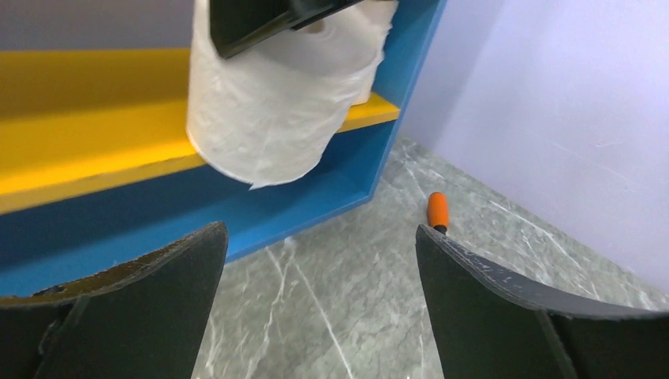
Would a small pan to the right move the orange handle at <438, 209> closer to the edge of the picture?
no
Imagine looking back at the camera from the far side of the scene. Would the orange handle at <438, 209> be on your right or left compared to the held roll at <268, 102>?
left
In image coordinates where y increases downward, which object has the smaller y value: the orange handle at <438, 209> or the held roll at <268, 102>?
the held roll
With a depth crop keeping only points closer than some threshold, which of the orange handle at <438, 209> or the held roll at <268, 102> could be kept while the other is removed?
the held roll
